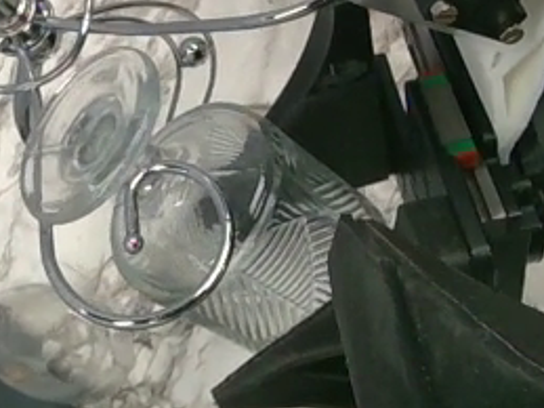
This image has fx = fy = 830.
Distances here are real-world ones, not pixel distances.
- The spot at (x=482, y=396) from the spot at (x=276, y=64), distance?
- 52.3 cm
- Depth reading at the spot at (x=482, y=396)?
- 9.1 cm
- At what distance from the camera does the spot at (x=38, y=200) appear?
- 24.4 cm
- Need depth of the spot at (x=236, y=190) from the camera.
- 24.5 cm
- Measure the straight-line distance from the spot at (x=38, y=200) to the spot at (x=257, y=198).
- 6.6 cm
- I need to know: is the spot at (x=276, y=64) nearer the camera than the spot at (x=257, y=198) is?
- No
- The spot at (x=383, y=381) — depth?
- 12.7 cm
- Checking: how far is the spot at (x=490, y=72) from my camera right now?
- 20.9 cm
